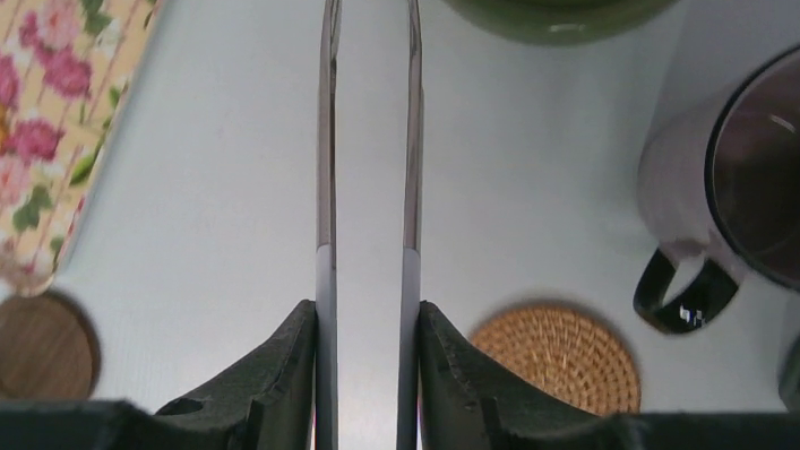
Q1. If this photo were printed on thin paper and viewed from the back against a light, which side would the mauve mug be on, left or right?
A1. left

Q2. If a grasp were aimed at the exact centre of this view, on which side of the mauve mug would the gripper close, left or right?
A2. left

Q3. Of the two upright gridlines in a rule-of-thirds overlay, which one, right or left, is more distant from the woven coaster at pixel <556, 347>?
A3. left

